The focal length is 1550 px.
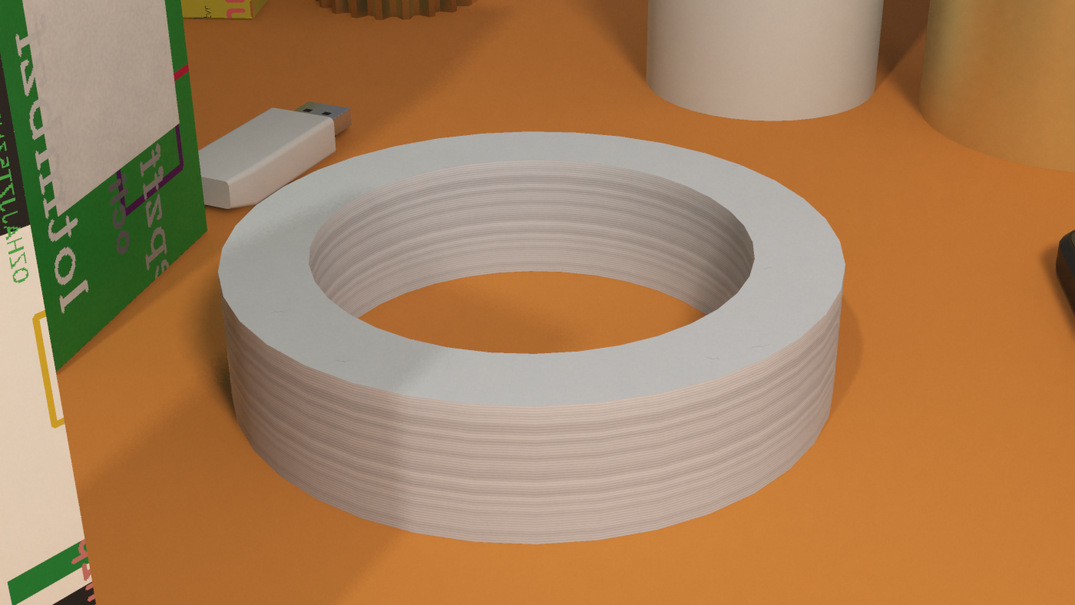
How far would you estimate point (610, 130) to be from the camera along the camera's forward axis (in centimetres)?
37.9

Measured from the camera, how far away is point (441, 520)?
0.231 meters

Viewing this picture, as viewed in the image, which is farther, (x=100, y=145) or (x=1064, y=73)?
(x=1064, y=73)

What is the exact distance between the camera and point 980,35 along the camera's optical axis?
14.00 inches

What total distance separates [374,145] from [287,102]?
3.9cm

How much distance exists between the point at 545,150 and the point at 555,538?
0.322ft

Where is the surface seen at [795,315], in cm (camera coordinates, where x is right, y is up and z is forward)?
(4.0, -0.2, 24.3)

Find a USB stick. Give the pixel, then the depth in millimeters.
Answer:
(269,153), 343 millimeters

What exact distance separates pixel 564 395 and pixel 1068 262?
4.95 inches

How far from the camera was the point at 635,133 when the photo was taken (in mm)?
378

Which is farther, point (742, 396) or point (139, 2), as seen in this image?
point (139, 2)

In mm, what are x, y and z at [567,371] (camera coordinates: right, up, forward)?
(4, -10, 228)

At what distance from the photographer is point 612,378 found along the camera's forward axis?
22.6cm

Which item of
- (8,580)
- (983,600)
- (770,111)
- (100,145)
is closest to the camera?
(8,580)

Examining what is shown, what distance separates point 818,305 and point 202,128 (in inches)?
7.53

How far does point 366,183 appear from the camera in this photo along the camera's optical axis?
0.290 metres

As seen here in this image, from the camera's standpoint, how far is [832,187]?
1.140 ft

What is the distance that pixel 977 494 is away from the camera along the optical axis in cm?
24.2
